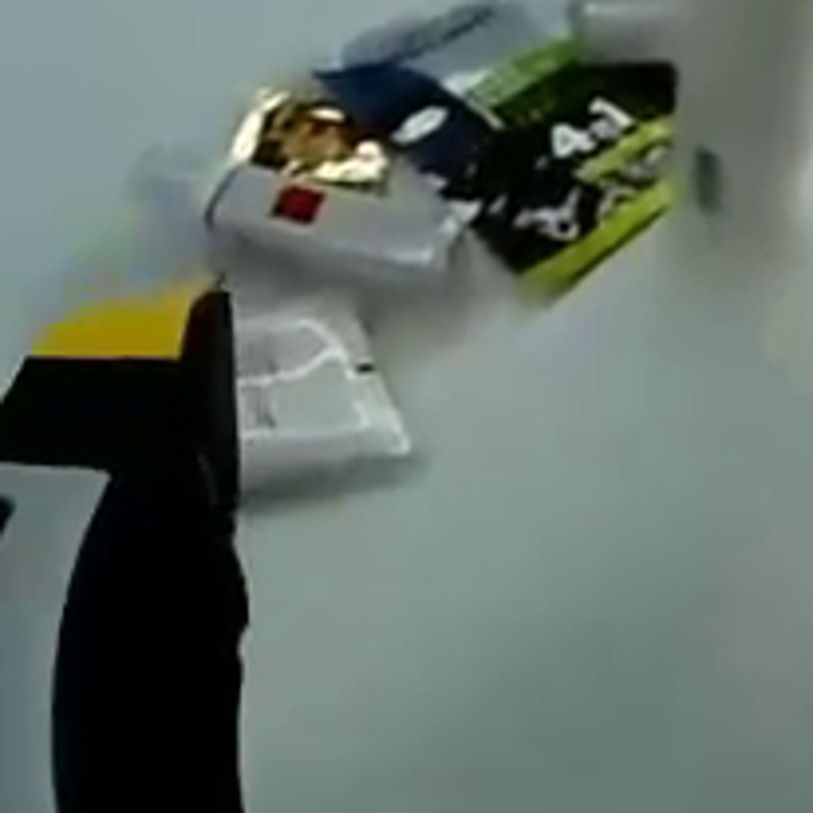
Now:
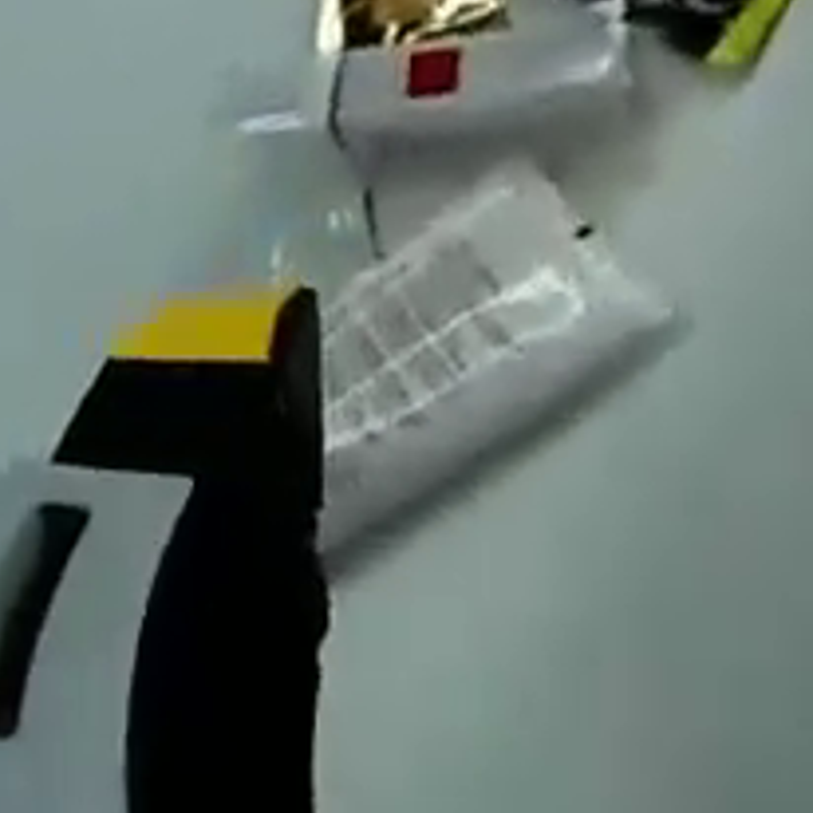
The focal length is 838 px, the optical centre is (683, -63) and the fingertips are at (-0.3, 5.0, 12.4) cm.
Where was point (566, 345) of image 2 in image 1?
[300, 448]
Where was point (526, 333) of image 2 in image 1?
[285, 427]
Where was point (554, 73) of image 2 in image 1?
[387, 242]
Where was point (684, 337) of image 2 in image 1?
[414, 479]
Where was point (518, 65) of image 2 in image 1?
[364, 225]
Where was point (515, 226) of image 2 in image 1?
[311, 341]
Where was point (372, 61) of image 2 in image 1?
[259, 179]
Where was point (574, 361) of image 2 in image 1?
[294, 461]
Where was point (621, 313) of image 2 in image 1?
[366, 438]
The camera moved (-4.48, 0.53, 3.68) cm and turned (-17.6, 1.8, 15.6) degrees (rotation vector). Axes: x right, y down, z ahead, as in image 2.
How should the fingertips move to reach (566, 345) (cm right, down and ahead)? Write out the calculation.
Same point in image 1: (300, 448)
Lens distortion: too large to triangulate
Estimated depth ≈ 17.2 cm
Right of the camera ≈ -2.7 cm
Down from the camera ≈ 9.2 cm
Offset = (right, down, depth) - fingertips = (-2.7, 9.2, 17.2) - (-0.3, 5.0, 12.4) = (-2.4, 4.2, 4.8) cm
Between the fingers? no
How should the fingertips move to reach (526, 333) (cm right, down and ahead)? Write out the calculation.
Same point in image 1: (285, 427)
Lens distortion: too large to triangulate
Estimated depth ≈ 17.3 cm
Right of the camera ≈ -3.6 cm
Down from the camera ≈ 9.0 cm
Offset = (right, down, depth) - fingertips = (-3.6, 9.0, 17.3) - (-0.3, 5.0, 12.4) = (-3.3, 4.0, 4.9) cm
Between the fingers? no
